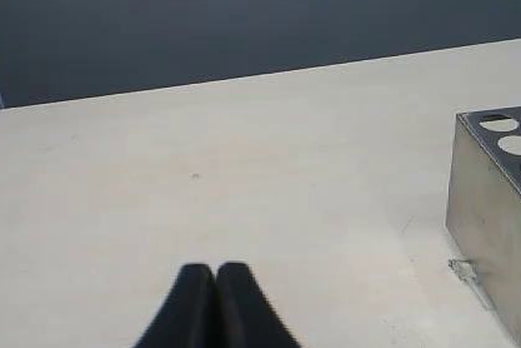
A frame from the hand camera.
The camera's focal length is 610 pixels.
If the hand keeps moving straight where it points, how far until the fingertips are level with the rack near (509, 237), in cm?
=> 19.8
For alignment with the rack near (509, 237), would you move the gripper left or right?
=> right
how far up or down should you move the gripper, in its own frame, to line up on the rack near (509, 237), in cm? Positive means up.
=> -9.3
